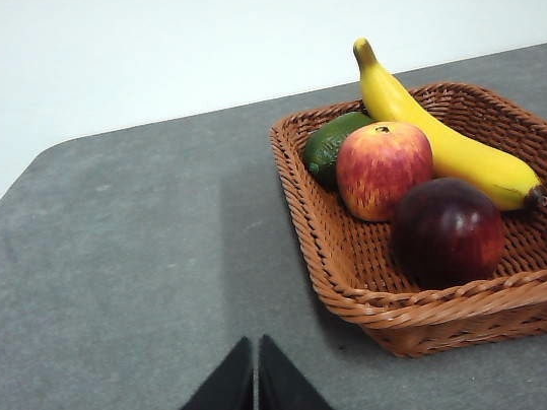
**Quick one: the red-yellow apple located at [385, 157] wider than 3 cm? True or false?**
True.

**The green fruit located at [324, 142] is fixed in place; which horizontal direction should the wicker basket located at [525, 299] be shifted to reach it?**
Left.

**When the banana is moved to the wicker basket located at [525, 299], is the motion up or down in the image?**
Down.

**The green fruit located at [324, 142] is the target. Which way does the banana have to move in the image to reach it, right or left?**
Left.

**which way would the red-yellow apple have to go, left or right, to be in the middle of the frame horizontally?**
Left.

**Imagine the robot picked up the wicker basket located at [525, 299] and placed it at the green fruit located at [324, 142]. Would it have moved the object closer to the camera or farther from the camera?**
Farther.

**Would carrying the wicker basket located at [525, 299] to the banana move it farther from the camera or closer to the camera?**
Farther.

